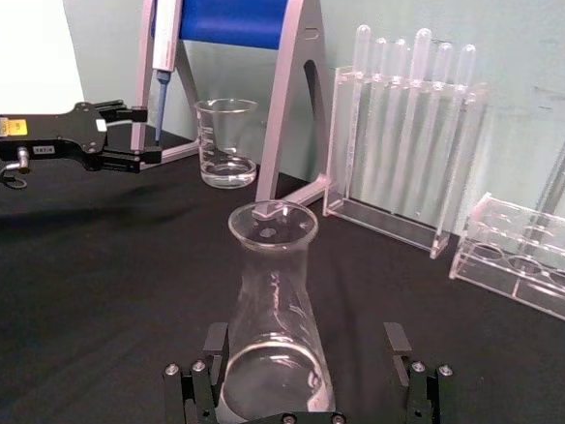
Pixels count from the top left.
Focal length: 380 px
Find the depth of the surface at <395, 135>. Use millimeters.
475 millimeters
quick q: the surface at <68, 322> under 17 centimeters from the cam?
nope
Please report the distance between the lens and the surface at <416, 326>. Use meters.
0.337 meters
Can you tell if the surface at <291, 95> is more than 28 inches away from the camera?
nope
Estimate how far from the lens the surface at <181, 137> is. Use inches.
31.2 inches
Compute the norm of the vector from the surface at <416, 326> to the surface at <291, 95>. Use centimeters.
27.8 centimeters
